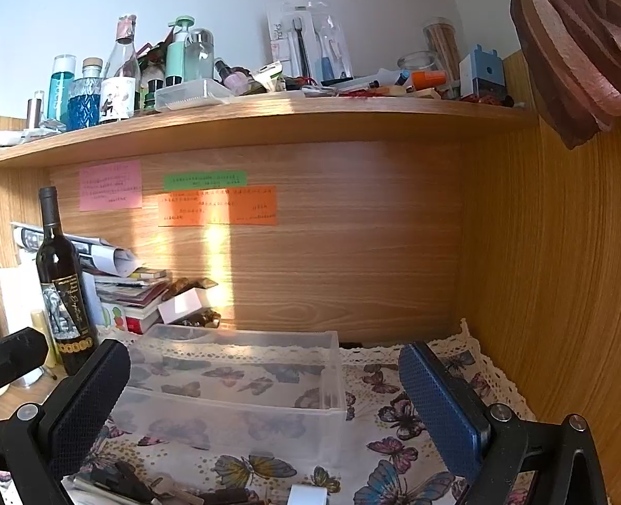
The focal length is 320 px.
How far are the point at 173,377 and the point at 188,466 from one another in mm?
174

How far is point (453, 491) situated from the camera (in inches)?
7.88

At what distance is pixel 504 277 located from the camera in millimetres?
362

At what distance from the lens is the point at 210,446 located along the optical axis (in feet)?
0.892

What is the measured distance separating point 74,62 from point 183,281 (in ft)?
1.398

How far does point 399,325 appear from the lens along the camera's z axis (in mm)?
538

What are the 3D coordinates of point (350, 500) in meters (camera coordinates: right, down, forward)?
(0.045, 0.217, 0.220)

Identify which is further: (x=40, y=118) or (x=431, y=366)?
(x=40, y=118)

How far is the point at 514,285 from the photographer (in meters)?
0.337

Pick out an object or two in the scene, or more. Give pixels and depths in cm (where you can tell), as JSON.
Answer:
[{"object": "butterfly-print cloth", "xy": [396, 477], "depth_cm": 24.3}, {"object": "clear plastic bin", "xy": [241, 389]}, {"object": "cluttered wooden shelf", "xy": [272, 115], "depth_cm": 27.6}, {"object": "dark wine bottle", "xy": [64, 296], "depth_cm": 33.4}]

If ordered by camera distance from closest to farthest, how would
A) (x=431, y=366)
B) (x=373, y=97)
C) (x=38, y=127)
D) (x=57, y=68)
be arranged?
(x=431, y=366), (x=373, y=97), (x=38, y=127), (x=57, y=68)

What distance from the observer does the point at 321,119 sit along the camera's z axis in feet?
0.980

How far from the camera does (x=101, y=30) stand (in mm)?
428

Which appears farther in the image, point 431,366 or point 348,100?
point 348,100

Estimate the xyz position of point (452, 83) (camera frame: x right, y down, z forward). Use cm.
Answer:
(20.4, -22.9, 36.7)

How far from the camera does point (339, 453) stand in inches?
10.88

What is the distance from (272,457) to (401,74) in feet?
1.312

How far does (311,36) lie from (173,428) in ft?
1.781
